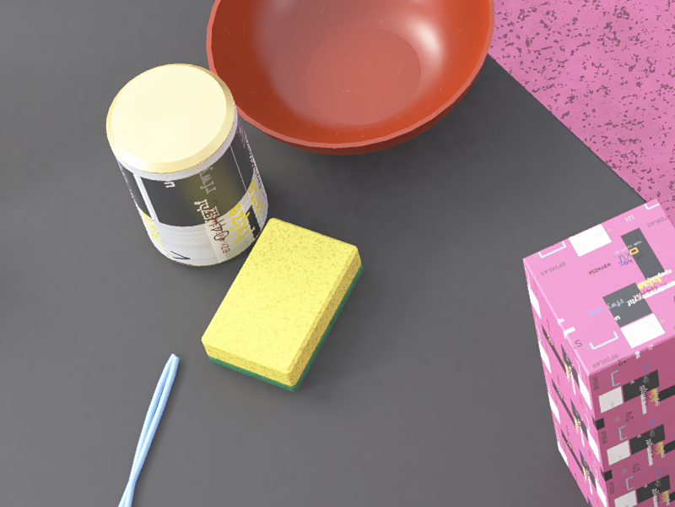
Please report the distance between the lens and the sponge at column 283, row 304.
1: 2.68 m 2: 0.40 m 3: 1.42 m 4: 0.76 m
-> 3
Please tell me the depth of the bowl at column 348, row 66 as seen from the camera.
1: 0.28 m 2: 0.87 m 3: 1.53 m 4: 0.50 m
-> 3
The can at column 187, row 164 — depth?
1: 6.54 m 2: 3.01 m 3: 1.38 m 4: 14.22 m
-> 3
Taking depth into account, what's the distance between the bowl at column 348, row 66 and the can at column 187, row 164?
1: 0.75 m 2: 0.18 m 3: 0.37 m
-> 2
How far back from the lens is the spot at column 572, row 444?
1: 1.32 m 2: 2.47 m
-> 1
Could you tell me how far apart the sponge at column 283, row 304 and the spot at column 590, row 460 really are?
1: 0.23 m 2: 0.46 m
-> 1
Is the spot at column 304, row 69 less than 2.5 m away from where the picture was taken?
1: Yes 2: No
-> 1
